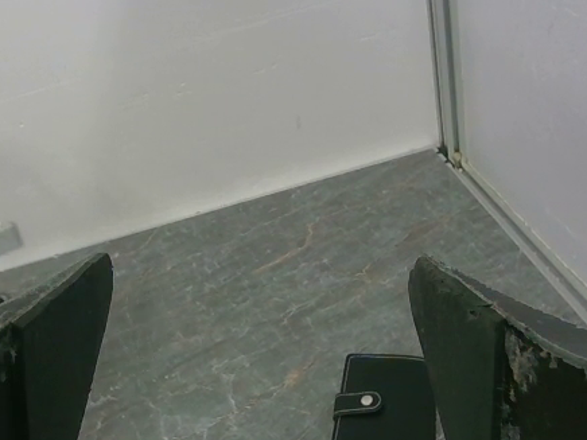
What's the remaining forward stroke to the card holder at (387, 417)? 0.052 m
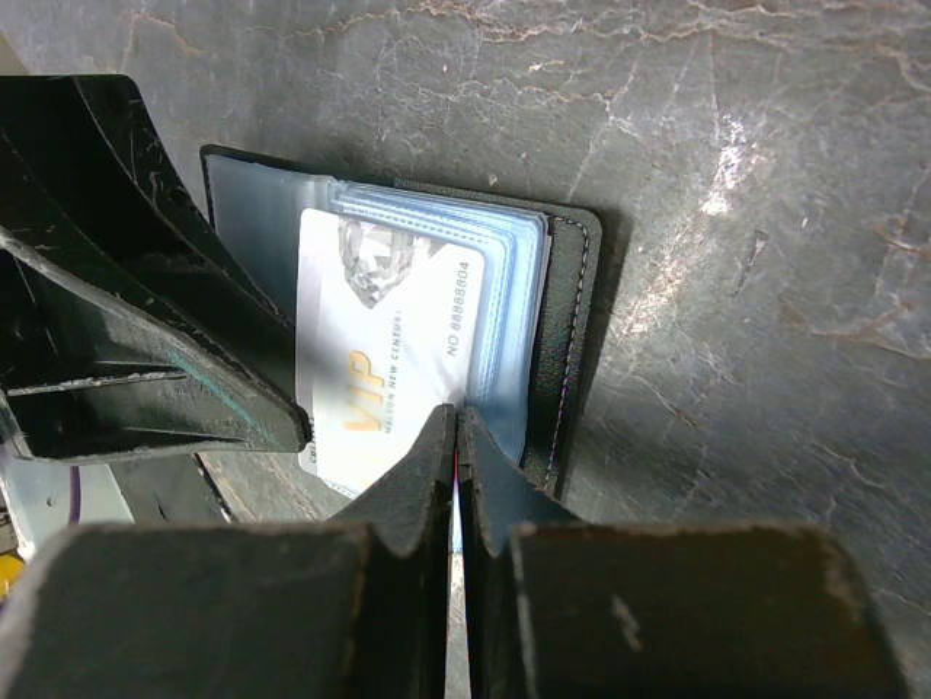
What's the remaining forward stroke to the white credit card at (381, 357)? 0.017 m
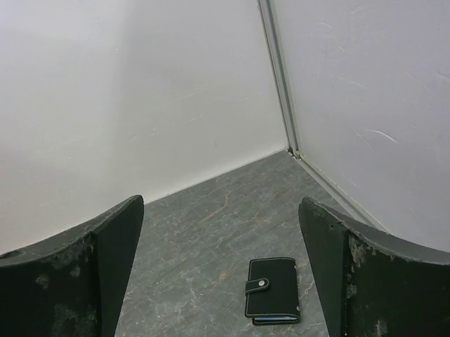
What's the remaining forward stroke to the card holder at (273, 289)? 0.043 m
